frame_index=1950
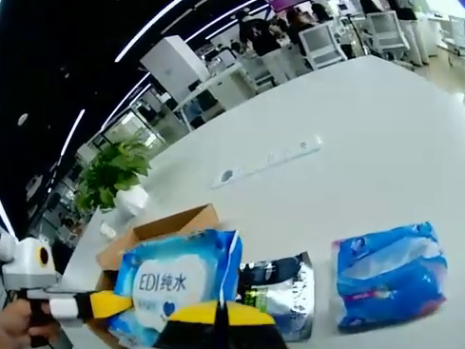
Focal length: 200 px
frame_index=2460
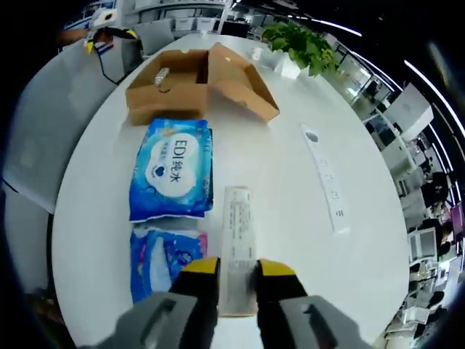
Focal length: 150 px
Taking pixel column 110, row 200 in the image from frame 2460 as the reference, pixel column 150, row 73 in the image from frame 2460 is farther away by 0.08 m.
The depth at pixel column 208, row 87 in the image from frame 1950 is 3.07 m.
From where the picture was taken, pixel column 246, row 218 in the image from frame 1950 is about 0.37 m away.
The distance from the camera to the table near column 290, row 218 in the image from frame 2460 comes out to 0.24 m.
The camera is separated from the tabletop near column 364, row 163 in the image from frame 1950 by 0.30 m.
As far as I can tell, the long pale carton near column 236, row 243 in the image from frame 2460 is 0.11 m from the camera.
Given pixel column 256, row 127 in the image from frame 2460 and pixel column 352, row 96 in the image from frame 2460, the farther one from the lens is pixel column 352, row 96 in the image from frame 2460.
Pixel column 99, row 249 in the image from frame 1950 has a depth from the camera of 0.78 m.
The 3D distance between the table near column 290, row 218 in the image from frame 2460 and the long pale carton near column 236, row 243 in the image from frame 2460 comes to 0.16 m.
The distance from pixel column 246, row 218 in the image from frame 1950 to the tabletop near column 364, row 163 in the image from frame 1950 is 0.24 m.
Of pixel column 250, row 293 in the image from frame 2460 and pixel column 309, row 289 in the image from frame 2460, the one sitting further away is pixel column 309, row 289 in the image from frame 2460.
